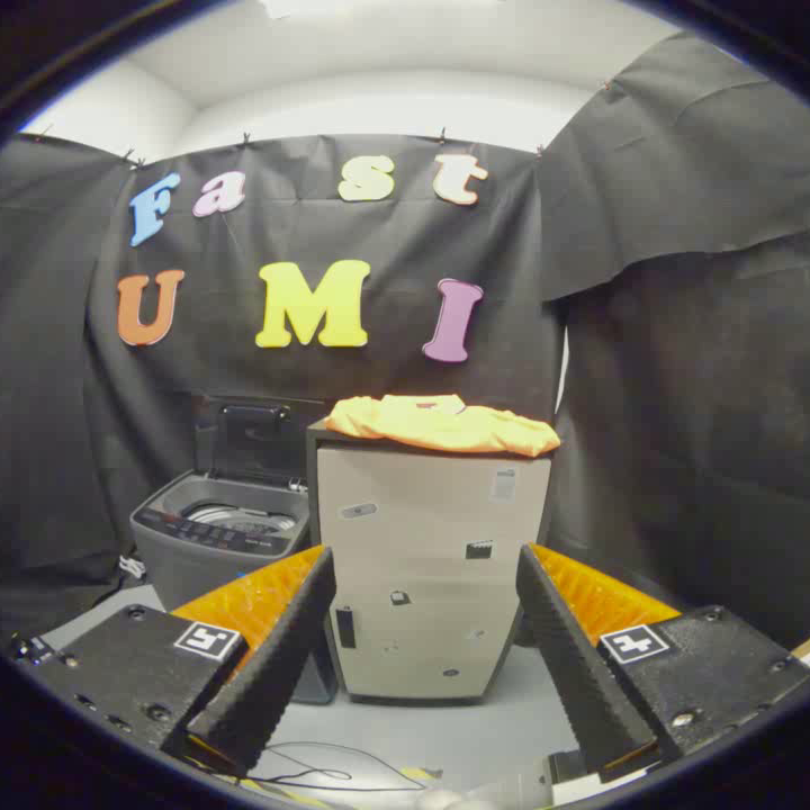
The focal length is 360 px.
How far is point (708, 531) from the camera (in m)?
0.507
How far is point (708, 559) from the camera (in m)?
0.495
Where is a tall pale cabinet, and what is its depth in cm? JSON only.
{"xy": [431, 574], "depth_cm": 55.4}
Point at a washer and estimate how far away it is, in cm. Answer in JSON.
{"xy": [217, 551], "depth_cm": 46.4}
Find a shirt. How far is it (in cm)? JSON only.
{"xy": [442, 425], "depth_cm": 55.1}
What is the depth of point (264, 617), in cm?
8.5
